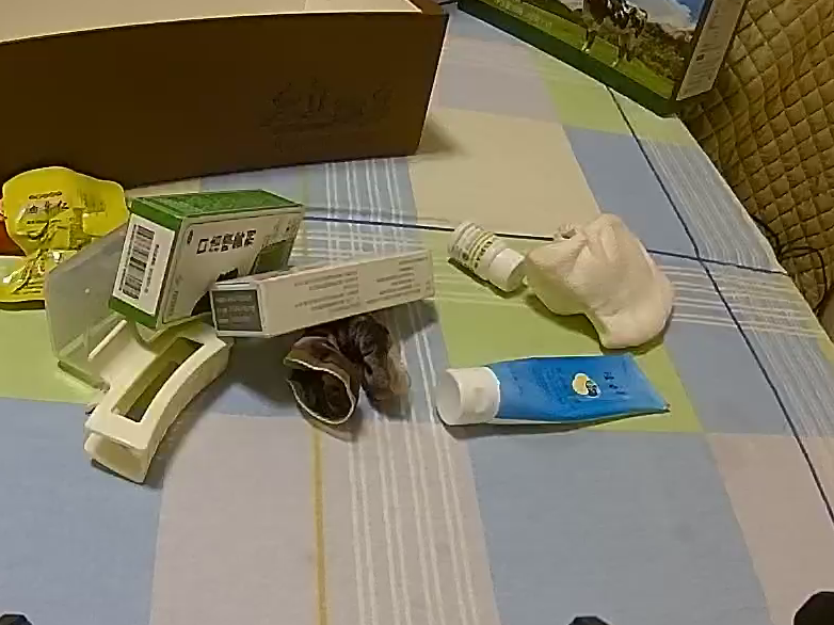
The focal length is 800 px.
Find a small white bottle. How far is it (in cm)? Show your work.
Location: (488, 253)
Edges: (452, 236), (525, 279)
Size in pixels = √((525 − 452)² + (279 − 236)²) = 85 px
Real size ≈ 5.3 cm
Distance from the camera = focal length × real size ÷ size in pixels = 800 × 5.3 ÷ 85 = 49.9 cm
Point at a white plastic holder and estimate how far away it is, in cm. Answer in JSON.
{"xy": [153, 395], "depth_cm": 37.3}
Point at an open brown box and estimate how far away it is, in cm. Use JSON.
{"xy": [174, 75], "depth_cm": 44.9}
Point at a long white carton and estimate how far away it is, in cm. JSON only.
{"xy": [323, 293], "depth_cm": 38.3}
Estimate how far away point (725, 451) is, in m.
0.42
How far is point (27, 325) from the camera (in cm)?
41.9
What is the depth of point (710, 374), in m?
0.46
